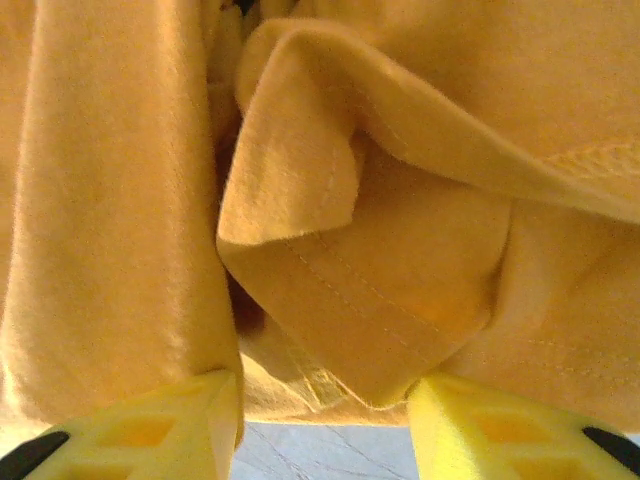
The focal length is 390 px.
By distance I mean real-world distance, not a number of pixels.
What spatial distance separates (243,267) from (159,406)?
0.098ft

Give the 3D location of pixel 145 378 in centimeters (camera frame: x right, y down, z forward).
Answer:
(-3.8, 3.1, 8.8)

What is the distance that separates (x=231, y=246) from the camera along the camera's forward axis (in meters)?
0.080

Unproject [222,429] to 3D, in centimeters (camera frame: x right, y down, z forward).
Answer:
(-1.8, 3.7, 7.7)

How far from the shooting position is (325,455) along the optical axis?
0.172m

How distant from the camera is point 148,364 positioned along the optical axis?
0.087m

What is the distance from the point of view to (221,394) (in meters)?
0.076

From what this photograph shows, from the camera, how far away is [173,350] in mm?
85

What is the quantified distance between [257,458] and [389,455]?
0.060 metres

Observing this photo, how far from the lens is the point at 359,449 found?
0.552 feet

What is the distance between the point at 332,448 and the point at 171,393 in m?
0.120

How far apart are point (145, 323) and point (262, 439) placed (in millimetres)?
117

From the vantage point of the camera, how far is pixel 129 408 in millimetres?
68

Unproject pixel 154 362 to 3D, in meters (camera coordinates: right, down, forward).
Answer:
(-0.036, 0.027, 0.087)

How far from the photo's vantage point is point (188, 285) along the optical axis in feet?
0.273

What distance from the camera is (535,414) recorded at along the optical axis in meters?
0.068
